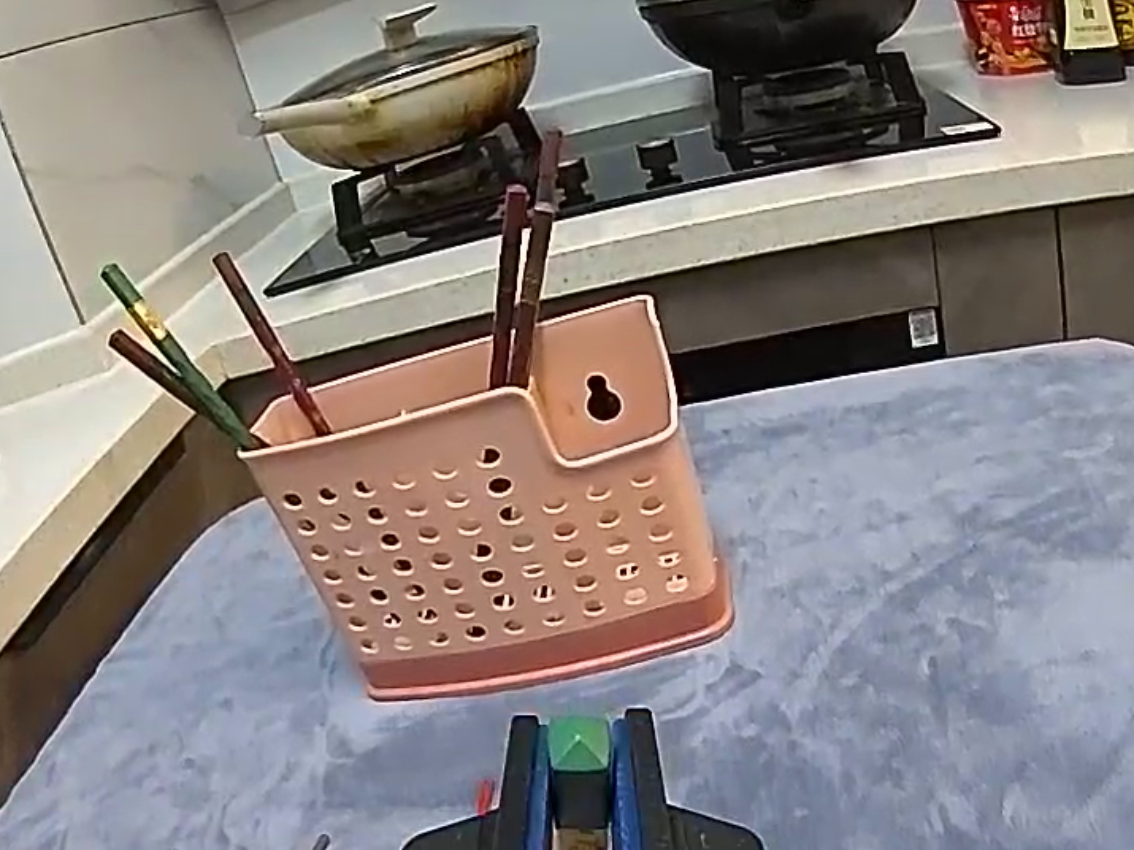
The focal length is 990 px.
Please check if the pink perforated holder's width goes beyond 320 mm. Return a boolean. False
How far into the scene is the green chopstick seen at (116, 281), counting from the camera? Around 365 mm.
